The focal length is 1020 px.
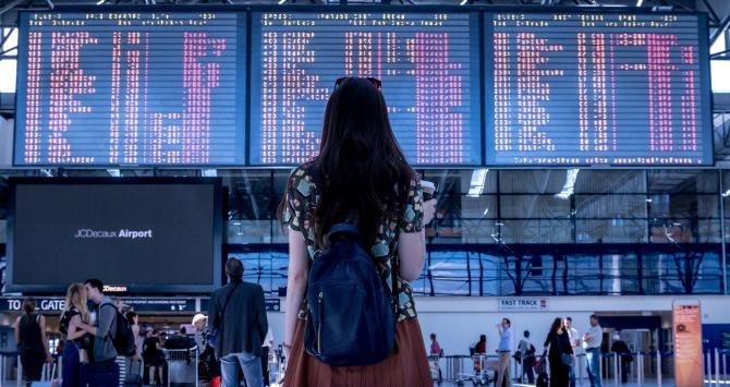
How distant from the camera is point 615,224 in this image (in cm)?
3231

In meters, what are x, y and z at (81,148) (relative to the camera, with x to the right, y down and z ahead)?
(-3.81, -0.60, 13.77)

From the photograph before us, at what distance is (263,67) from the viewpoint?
13.8m

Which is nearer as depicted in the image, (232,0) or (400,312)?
(400,312)

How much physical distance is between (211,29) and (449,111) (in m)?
3.41

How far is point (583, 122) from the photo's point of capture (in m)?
13.7

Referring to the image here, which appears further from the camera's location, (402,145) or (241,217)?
(241,217)

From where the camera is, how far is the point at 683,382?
1634 centimetres

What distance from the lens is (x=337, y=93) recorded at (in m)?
2.94

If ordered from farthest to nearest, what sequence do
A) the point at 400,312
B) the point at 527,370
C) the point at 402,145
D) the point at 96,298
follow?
the point at 527,370 > the point at 402,145 > the point at 96,298 > the point at 400,312

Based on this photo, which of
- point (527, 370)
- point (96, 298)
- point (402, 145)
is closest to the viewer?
point (96, 298)

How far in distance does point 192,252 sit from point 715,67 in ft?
59.9

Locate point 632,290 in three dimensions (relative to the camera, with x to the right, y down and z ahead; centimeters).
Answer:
(829, 300, 3173)

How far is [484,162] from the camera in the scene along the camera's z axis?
44.7 ft

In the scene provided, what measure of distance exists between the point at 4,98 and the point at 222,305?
2193 centimetres

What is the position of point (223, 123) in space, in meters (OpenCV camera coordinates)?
(-1.90, -0.94, 13.77)

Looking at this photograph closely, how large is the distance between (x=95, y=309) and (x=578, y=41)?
26.1 ft

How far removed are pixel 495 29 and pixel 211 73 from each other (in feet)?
12.7

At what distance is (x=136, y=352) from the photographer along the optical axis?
11062mm

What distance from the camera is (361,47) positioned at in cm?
1370

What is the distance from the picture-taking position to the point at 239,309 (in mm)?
8422

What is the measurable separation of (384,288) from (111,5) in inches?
476

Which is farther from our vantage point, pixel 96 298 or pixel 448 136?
pixel 448 136
